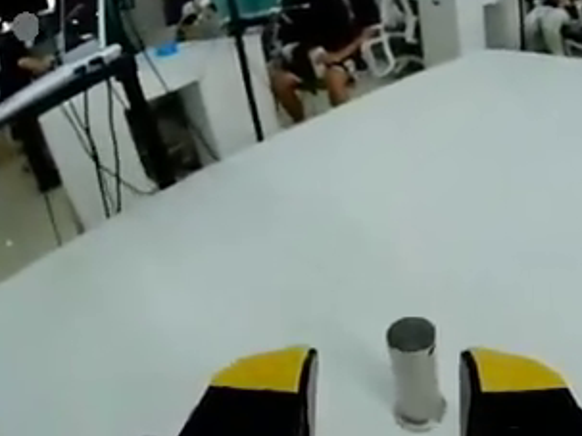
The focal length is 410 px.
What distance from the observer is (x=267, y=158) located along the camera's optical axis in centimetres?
49.2

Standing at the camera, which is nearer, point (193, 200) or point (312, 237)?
point (312, 237)

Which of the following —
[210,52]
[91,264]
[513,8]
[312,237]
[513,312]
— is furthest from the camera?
[513,8]

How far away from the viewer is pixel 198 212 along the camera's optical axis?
1.356 feet

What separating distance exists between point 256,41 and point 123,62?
1.47m

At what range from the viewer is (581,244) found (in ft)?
0.77

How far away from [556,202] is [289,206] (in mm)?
237

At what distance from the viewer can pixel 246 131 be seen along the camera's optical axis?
2.10 m

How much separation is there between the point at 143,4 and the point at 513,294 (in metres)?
5.14

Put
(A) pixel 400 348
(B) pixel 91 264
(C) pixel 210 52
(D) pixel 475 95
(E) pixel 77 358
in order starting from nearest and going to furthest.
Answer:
(A) pixel 400 348
(E) pixel 77 358
(B) pixel 91 264
(D) pixel 475 95
(C) pixel 210 52

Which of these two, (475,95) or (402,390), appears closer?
(402,390)

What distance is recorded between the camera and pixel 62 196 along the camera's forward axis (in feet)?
9.13

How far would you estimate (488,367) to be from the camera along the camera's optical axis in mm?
84

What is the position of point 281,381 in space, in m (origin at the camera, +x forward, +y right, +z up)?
(0.091, -0.003, -0.039)

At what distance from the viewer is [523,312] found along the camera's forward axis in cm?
20.7

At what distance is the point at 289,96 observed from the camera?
216.1 centimetres

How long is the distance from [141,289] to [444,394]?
0.24 m

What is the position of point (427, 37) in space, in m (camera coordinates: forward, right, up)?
(3.072, 1.129, 1.537)

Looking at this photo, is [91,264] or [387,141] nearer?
[91,264]

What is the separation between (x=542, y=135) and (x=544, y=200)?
0.459 ft

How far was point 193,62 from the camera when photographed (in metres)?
1.87

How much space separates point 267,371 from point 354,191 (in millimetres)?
295

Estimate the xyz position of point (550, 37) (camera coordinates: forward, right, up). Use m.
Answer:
(3.017, 2.434, 1.707)
